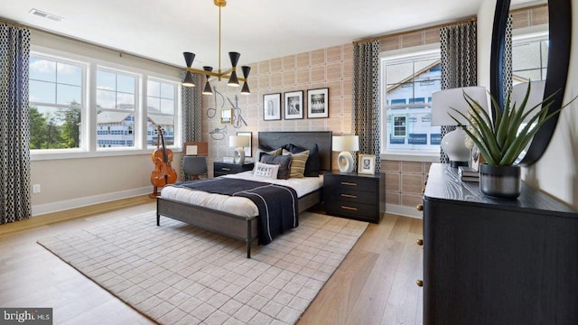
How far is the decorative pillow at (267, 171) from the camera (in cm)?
386.5
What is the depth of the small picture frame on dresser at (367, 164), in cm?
379.9
